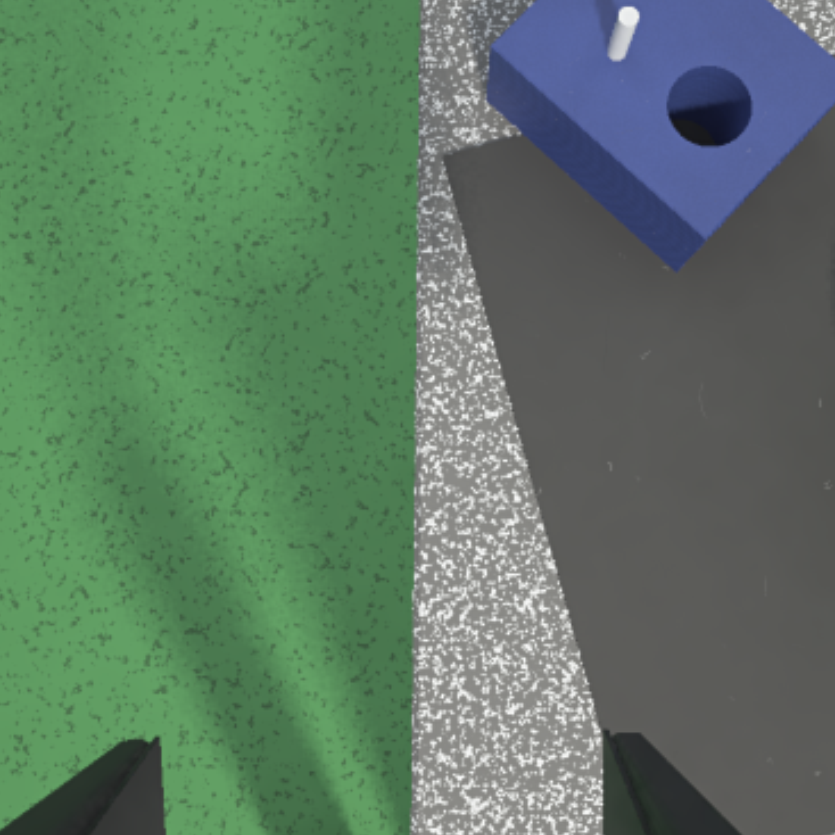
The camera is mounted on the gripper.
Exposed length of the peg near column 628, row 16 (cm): 1.7 cm
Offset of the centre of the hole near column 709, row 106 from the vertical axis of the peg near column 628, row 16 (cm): 2.9 cm
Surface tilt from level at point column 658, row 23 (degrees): 0 deg
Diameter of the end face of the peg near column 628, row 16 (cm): 0.5 cm
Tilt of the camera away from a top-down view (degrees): 7 deg
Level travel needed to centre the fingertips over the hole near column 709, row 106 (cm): 17.0 cm
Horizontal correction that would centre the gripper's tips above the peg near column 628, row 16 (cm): 17.5 cm
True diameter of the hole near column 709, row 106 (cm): 2.3 cm
